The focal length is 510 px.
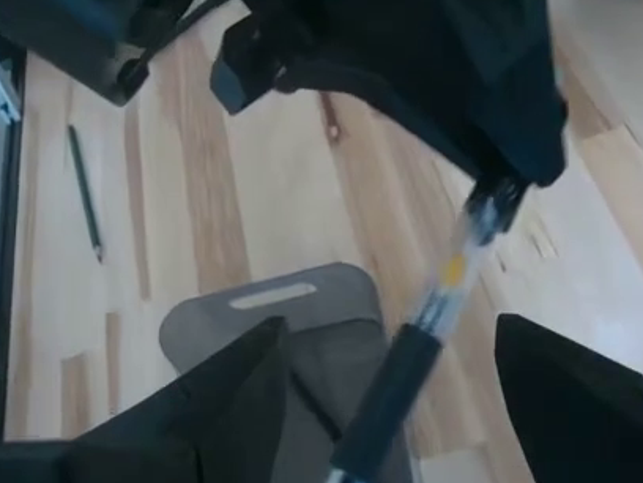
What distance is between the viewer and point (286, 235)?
1.354 feet

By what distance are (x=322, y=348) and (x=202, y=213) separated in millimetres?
166

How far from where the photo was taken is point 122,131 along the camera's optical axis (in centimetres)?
52.0

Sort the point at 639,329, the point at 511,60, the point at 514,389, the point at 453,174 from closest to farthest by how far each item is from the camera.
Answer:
1. the point at 514,389
2. the point at 511,60
3. the point at 639,329
4. the point at 453,174

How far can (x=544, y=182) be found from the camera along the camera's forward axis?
0.445 feet

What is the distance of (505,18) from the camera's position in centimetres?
11.9

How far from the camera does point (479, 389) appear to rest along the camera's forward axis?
0.323 meters

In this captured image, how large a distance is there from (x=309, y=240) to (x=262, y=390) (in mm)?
322

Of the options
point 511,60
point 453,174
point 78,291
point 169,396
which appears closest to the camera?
point 169,396

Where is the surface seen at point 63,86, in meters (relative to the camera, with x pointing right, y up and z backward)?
(-0.285, 0.172, -0.577)

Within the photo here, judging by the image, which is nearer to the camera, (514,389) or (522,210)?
(514,389)

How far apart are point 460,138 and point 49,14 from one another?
102 mm

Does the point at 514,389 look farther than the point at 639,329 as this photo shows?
No

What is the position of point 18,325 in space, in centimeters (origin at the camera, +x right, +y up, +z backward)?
(-26.7, -7.4, -46.1)

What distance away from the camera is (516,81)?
0.403ft

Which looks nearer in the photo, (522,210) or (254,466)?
(254,466)

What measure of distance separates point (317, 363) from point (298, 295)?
0.064 m

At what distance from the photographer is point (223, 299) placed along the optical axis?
0.319 m

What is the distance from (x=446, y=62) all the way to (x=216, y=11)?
493 millimetres

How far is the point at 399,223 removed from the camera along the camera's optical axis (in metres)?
0.386

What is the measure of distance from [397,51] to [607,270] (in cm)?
26.6

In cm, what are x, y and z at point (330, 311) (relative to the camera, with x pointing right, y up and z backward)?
(0.6, -4.8, -35.0)

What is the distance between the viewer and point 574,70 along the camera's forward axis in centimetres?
39.1
